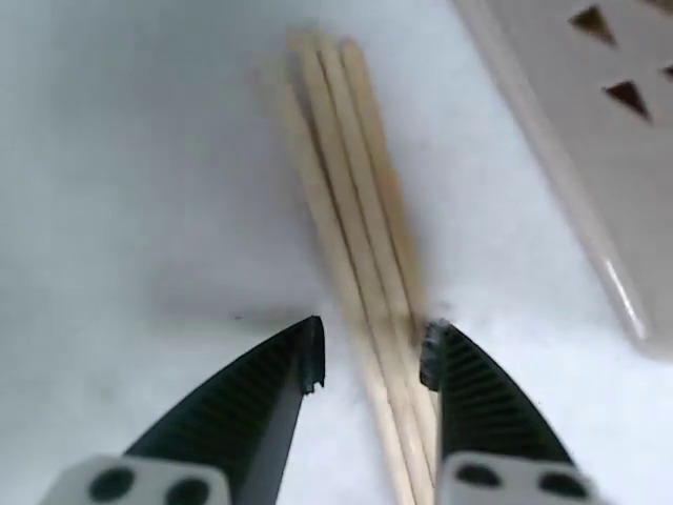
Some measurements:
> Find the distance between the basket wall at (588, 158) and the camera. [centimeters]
12.7 cm
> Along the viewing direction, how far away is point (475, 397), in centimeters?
9.9 cm
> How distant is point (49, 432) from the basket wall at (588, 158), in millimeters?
164 mm
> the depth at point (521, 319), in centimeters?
14.4 cm
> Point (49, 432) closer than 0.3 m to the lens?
Yes
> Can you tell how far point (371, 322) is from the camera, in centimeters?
13.7 cm
